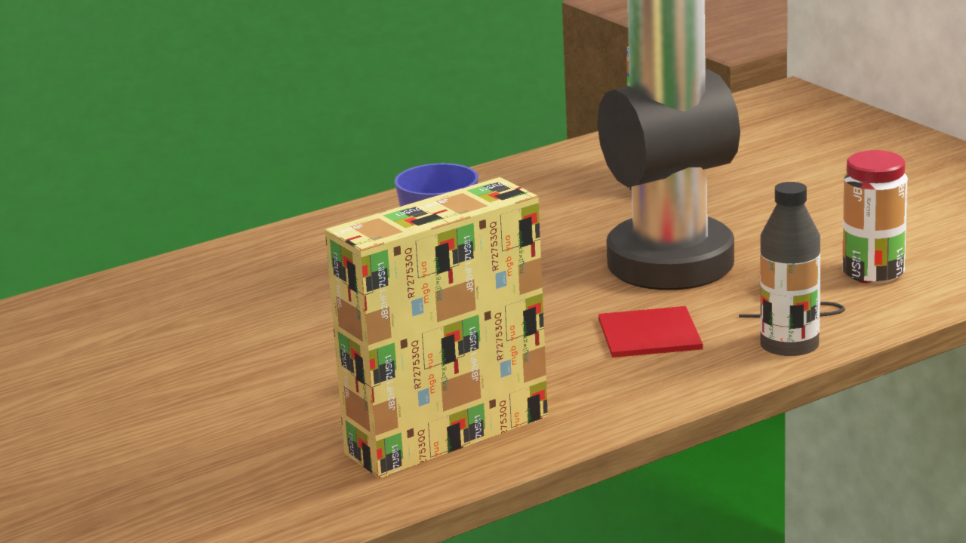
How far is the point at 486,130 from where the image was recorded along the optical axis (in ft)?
15.646

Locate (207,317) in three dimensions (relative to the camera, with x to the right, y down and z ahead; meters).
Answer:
(-0.283, 0.048, 2.268)

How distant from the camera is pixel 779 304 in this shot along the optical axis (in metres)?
2.101

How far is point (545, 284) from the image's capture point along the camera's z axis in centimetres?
230.1

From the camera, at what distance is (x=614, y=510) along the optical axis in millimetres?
3265

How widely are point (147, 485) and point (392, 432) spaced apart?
0.733 feet

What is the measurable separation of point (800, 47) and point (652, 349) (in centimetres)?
82.0

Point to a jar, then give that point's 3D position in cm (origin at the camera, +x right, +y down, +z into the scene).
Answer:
(875, 216), at (39.5, -5.5, 222.4)

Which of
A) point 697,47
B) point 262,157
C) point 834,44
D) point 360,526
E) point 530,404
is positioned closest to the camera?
point 360,526

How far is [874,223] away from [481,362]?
0.492 metres

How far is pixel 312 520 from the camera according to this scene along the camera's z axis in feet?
6.170

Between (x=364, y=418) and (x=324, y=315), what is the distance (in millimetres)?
343

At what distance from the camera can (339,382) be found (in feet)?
6.415

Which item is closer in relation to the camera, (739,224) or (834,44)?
(739,224)

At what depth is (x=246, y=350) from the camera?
7.196 ft

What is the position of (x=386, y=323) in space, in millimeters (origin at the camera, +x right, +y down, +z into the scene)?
(-82, 45, 1892)

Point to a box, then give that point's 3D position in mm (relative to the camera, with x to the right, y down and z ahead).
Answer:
(438,324), at (-39, 46, 1924)

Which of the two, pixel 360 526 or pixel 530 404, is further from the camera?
pixel 530 404

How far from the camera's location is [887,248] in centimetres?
223.9
